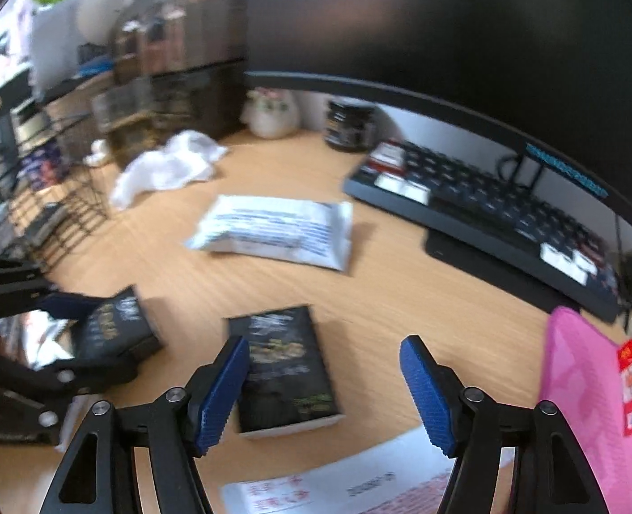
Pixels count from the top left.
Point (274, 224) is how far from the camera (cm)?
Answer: I'd estimate 18.2 cm.
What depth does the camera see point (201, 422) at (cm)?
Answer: I'd say 6.5 cm.
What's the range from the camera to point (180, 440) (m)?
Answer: It's 0.054 m away.
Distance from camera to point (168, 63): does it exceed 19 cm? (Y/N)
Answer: Y
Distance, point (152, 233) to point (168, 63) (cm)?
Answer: Around 23.7 cm, point to point.
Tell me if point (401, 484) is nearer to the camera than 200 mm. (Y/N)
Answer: Y
